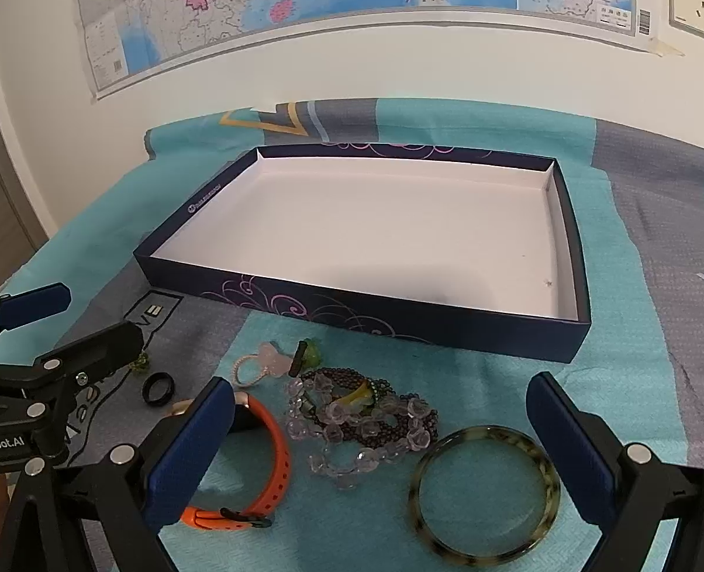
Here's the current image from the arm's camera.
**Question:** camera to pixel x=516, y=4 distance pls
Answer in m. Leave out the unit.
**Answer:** 0.256

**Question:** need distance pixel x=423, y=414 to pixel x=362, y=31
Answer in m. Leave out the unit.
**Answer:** 0.400

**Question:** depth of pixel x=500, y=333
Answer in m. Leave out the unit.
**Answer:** 0.157

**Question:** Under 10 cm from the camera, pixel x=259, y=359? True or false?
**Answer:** False

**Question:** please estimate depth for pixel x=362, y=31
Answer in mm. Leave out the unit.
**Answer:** 339

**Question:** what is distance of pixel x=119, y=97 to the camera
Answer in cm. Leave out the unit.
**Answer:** 52.5

